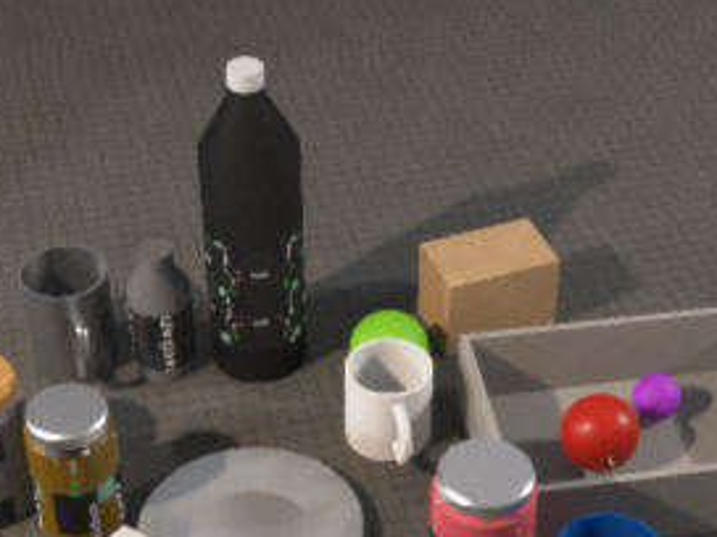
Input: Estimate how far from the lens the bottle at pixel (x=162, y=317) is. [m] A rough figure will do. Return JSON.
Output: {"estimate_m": 1.5}
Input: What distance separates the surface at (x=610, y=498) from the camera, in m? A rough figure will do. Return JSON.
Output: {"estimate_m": 1.4}
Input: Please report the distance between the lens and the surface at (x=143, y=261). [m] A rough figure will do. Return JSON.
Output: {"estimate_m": 1.5}
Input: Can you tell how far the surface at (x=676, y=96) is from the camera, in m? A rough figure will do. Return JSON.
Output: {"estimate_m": 1.9}
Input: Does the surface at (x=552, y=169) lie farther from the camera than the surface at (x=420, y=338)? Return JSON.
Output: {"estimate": true}
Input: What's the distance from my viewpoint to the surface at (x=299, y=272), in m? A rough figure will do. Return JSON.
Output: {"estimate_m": 1.5}
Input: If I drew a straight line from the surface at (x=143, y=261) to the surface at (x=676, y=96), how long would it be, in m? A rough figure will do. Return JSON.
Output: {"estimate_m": 0.7}
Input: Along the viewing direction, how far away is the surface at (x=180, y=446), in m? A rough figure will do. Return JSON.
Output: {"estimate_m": 1.5}
